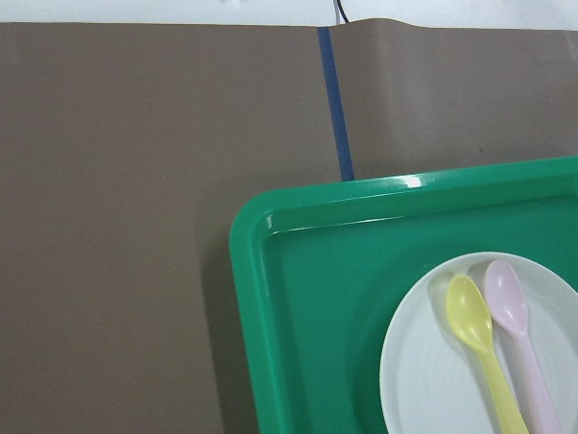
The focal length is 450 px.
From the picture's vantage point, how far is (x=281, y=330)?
11.79 inches

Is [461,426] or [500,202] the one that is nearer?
[461,426]

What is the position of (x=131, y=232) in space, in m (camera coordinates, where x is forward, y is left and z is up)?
(0.299, 0.106, -0.011)

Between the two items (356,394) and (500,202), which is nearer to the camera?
(356,394)

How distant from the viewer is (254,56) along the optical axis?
34.9cm

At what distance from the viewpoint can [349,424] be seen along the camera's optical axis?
0.966 ft

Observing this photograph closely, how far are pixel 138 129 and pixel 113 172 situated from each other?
0.036m

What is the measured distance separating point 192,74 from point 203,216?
0.361 feet

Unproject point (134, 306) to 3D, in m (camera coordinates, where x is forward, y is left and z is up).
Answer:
(0.289, 0.100, -0.059)

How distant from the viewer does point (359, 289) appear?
1.039ft

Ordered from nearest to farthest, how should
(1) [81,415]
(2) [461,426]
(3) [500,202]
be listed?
(1) [81,415]
(2) [461,426]
(3) [500,202]

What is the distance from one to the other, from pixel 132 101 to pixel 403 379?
0.887ft

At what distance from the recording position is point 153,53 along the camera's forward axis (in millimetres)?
332

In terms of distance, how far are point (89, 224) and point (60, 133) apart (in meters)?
0.067

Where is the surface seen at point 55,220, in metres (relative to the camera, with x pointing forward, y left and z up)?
(0.292, 0.154, -0.002)

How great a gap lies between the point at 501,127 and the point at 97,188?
323 mm

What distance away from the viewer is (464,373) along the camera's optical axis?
309 millimetres

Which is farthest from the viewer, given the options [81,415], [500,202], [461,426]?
[500,202]

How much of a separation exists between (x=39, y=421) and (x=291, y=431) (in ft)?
0.504

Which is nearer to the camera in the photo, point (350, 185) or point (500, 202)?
point (350, 185)

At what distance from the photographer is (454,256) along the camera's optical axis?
0.337m

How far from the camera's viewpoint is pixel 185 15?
36.9 centimetres

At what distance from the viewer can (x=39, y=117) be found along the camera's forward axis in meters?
0.304
